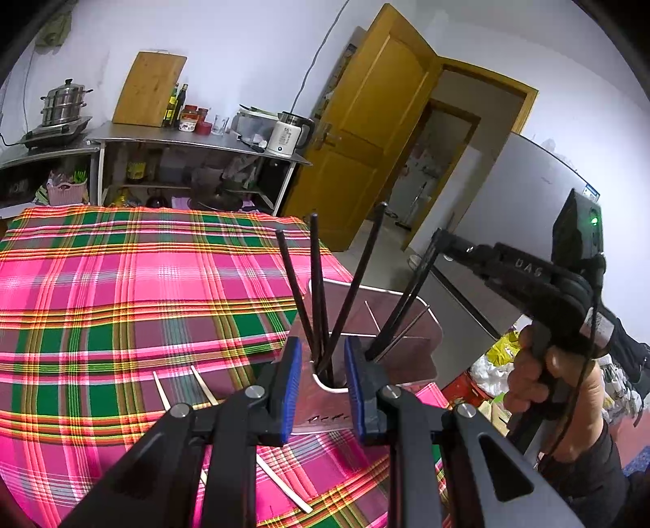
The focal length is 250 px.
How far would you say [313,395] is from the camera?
18.6 centimetres

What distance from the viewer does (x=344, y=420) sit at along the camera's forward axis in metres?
0.247

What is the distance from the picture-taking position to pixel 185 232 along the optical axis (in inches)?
16.54

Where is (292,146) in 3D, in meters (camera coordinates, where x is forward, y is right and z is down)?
(1.174, -0.152, -0.695)

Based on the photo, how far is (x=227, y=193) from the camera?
129.5 centimetres

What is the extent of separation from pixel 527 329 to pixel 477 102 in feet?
10.592

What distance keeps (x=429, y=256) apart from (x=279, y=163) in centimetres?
153.6

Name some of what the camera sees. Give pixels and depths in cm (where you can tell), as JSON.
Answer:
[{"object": "grey fridge", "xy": [516, 228], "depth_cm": 78.0}, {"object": "yellow door", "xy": [366, 142], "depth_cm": 152.4}, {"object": "shiny metal utensil holder", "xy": [414, 355], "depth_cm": 26.5}, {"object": "plaid tablecloth", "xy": [122, 293], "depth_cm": 25.4}, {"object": "chopsticks", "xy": [406, 301]}, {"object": "steel counter", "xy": [195, 140], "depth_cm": 92.2}]

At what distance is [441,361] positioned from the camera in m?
1.071

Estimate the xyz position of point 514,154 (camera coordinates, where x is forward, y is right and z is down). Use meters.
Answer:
(0.724, 0.818, -0.533)

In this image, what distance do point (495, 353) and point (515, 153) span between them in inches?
38.07

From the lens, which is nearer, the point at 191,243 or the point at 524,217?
the point at 191,243

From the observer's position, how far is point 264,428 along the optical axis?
2.57 inches

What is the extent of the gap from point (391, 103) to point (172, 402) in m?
1.888

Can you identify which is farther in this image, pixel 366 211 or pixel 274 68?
pixel 366 211

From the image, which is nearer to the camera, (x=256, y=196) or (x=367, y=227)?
(x=256, y=196)

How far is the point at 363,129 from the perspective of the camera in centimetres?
142.9

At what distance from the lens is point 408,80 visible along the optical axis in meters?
1.264
